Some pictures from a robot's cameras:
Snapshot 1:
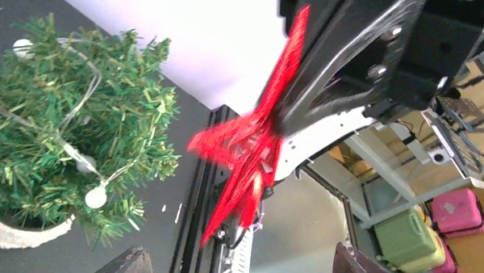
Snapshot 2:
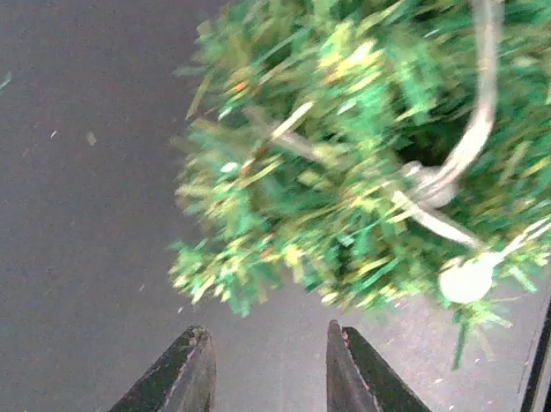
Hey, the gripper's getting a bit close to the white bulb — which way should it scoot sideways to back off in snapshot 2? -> left
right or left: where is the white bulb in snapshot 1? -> left
